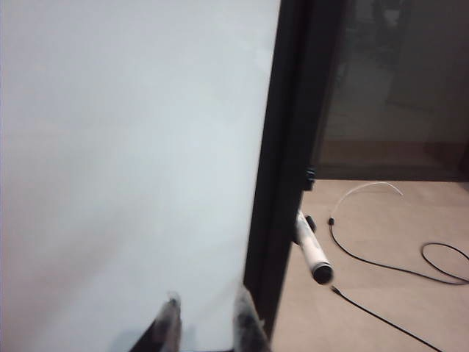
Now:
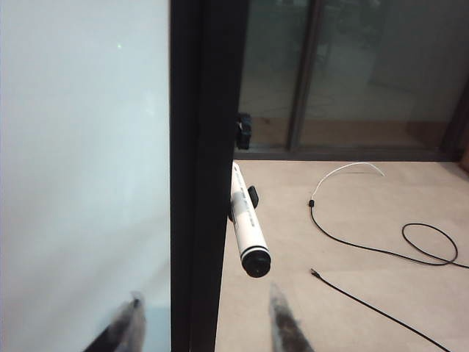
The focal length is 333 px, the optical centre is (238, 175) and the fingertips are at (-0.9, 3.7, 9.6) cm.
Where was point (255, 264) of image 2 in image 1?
[321, 274]
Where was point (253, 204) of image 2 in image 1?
[312, 229]
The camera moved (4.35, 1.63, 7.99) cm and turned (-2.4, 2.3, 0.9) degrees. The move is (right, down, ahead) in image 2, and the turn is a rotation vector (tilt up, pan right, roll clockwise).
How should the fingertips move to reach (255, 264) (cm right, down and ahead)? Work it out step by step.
Same point in image 1: (321, 274)
Lens distortion: small
Corrected for the turn = (321, 274) rotated by (2.4, -2.3, -0.9) degrees = (307, 257)
Parallax in x = 307 − 255 = 52 px
Pixels from centre = 307 − 238 = 69 px
Depth = (focal length × move right − pixels from centre × move ahead) / parallax = (333 × 4.35 − 69 × 7.99) / 52 = (1448.55 − 551.31) / 52 = 897.24 / 52 = 17.3 cm
Right of the camera = (x − centre x) × depth / focal length = (255 − 238) × 17.3 / 333 = 0.9 cm
Down from the camera = (y − centre y) × depth / focal length = (264 − 175) × 17.3 / 333 = 4.6 cm
Offset = (right, down, depth) − fingertips = (0.9, 4.6, 17.3) − (-0.9, 3.7, 9.6) = (1.8, 0.9, 7.7) cm
Is that point where the fingertips would close? no
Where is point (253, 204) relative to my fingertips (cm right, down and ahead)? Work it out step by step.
Same point in image 1: (312, 229)
Lens distortion: small
Corrected for the turn = (312, 229) rotated by (2.4, -2.3, -0.9) degrees = (298, 213)
Parallax in x = 298 − 253 = 45 px
Pixels from centre = 298 − 238 = 60 px
Depth = (focal length × move right − pixels from centre × move ahead) / parallax = (333 × 4.35 − 60 × 7.99) / 45 = (1448.55 − 479.4) / 45 = 969.15 / 45 = 21.5 cm
Right of the camera = (x − centre x) × depth / focal length = (253 − 238) × 21.5 / 333 = 1.0 cm
Down from the camera = (y − centre y) × depth / focal length = (204 − 175) × 21.5 / 333 = 1.9 cm
Offset = (right, down, depth) − fingertips = (1.0, 1.9, 21.5) − (-0.9, 3.7, 9.6) = (1.9, -1.8, 11.9) cm
Is that point where the fingertips would close? no
